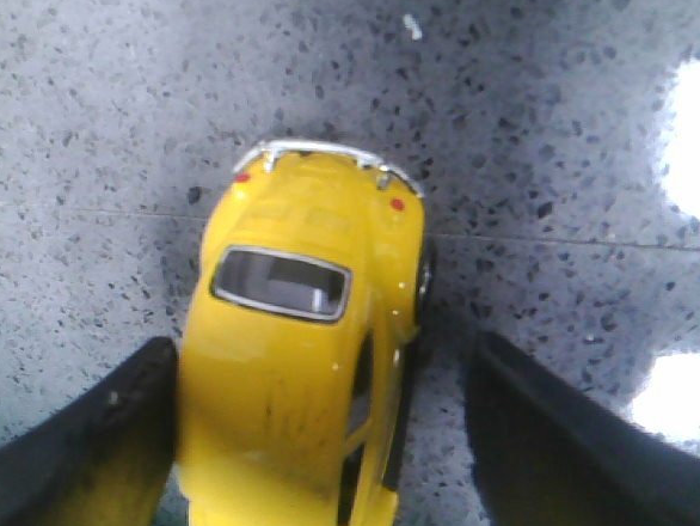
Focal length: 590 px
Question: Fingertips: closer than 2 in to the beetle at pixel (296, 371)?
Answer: Yes

